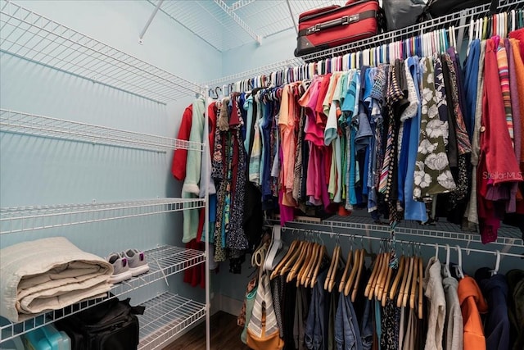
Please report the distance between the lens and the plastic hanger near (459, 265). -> Its depth is about 1.49m.
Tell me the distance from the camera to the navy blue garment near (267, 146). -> Estimated at 1.79m.
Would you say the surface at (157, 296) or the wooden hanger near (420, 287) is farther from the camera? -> The surface at (157, 296), by depth.
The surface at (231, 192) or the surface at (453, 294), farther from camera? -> The surface at (231, 192) is farther.
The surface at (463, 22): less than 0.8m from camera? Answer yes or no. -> no
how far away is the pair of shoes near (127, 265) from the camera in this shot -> It's roughly 1.52m from the lens.
